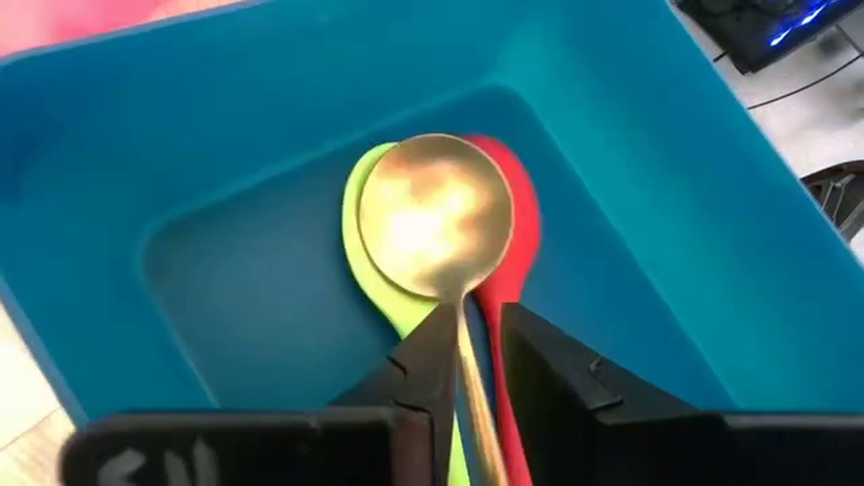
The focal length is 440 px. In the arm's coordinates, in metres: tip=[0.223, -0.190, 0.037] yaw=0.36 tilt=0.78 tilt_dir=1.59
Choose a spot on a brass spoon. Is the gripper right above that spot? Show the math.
Brass spoon: at (436, 197)
Spot straight below the gripper: (431, 339)
Error right in the image ≈ -0.007 m
Error up in the image ≈ 0.039 m
Image right, in the arm's axes = (cos(yaw), sin(yaw)) = (cos(0.36), sin(0.36)) = (0.936, 0.352)
Image up, in the arm's axes = (-sin(yaw), cos(yaw)) = (-0.352, 0.936)
Move = error right × image right + error up × image up = -0.007 × (0.936, 0.352) + 0.039 × (-0.352, 0.936) = (-0.020, 0.034) m
New position = tip + move = (0.223, -0.190) + (-0.020, 0.034) = (0.203, -0.156) m
Distance to move = √((-0.020)² + 0.034²) = 0.039 m
Lined up (within 0.02 m)? 0.039 ≥ 0.02, so no
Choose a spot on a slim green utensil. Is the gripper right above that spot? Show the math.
Slim green utensil: at (402, 308)
Spot straight below the gripper: (431, 339)
Error right in the image ≈ -0.013 m
Error up in the image ≈ 0.007 m
Image right, in the arm's axes = (cos(yaw), sin(yaw)) = (cos(0.36), sin(0.36)) = (0.936, 0.352)
Image up, in the arm's axes = (-sin(yaw), cos(yaw)) = (-0.352, 0.936)
Move = error right × image right + error up × image up = -0.013 × (0.936, 0.352) + 0.007 × (-0.352, 0.936) = (-0.015, 0.002) m
New position = tip + move = (0.223, -0.190) + (-0.015, 0.002) = (0.208, -0.188) m
Distance to move = √((-0.015)² + 0.002²) = 0.015 m
Lined up (within 0.02 m)? 0.015 < 0.02, so yes
